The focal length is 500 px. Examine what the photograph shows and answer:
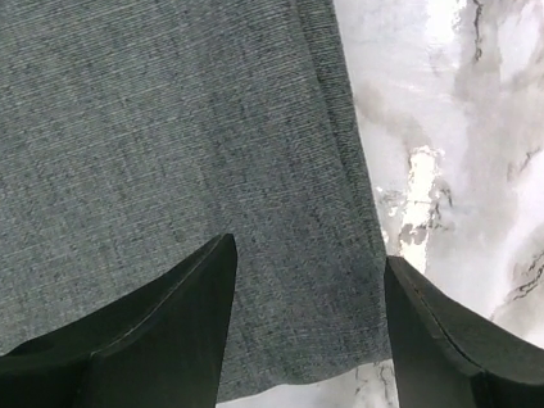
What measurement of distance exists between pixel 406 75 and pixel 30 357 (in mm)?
142

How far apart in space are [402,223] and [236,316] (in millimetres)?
69

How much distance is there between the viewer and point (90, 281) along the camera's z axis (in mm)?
186

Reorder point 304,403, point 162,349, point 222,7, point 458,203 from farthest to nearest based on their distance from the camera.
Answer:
1. point 304,403
2. point 458,203
3. point 222,7
4. point 162,349

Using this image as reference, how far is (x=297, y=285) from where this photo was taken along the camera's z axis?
0.176m

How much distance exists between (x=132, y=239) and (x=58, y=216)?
0.027 metres

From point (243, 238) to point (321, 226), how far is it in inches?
1.13

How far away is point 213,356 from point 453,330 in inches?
3.29

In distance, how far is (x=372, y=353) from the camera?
0.173 m

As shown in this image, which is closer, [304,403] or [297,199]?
[297,199]

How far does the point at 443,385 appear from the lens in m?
0.080

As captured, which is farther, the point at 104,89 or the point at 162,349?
the point at 104,89

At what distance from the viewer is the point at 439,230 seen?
181 mm

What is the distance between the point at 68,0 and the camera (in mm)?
167

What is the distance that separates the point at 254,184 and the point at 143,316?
0.078 metres

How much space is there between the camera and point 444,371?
78 millimetres

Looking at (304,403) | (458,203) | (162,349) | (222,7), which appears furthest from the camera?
(304,403)

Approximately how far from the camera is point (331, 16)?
6.10 inches

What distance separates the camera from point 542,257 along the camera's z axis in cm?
18.1

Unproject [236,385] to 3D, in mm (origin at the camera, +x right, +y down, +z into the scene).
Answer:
(-12, 65, 183)

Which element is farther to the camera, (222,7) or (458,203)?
(458,203)

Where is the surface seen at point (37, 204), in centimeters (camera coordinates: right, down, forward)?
(-8.1, 0.0, 18.2)

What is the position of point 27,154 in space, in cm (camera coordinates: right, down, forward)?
(-8.2, -1.7, 17.9)
